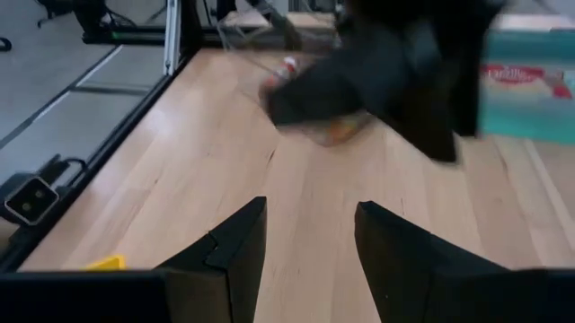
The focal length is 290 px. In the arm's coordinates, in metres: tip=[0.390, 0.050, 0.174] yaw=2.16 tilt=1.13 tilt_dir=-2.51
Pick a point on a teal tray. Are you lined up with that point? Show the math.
Teal tray: pixel (516, 117)
Where the gripper would land if it went straight down: below the picture
Error right in the picture ≈ 0.263 m
Error up in the picture ≈ 0.230 m
Picture right, in the arm's axes = (cos(yaw), sin(yaw)) = (cos(2.16), sin(2.16)) = (-0.556, 0.831)
Picture up, in the arm's axes = (-sin(yaw), cos(yaw)) = (-0.831, -0.556)
Move = error right × picture right + error up × picture up = 0.263 × (-0.556, 0.831) + 0.230 × (-0.831, -0.556) = (-0.337, 0.091) m
Goal = tip + move = (0.390, 0.050) + (-0.337, 0.091) = (0.053, 0.141) m
Length of the move = √((-0.337)² + 0.091²) = 0.349 m
Lined up (within 0.02 m)? 0.349 ≥ 0.02, so no
